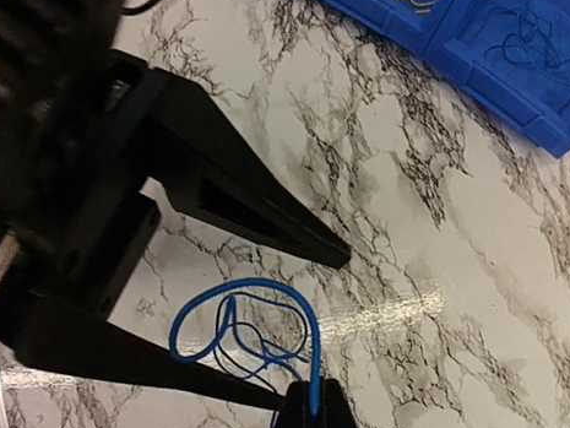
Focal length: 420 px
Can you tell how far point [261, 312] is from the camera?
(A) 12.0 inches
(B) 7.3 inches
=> A
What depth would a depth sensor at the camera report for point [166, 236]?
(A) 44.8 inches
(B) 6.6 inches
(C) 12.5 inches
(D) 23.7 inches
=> C
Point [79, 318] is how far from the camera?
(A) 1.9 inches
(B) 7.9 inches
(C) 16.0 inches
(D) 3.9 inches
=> D
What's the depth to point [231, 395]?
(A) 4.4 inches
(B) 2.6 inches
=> A
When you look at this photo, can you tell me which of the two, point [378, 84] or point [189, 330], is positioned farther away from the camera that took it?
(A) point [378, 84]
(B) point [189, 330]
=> A
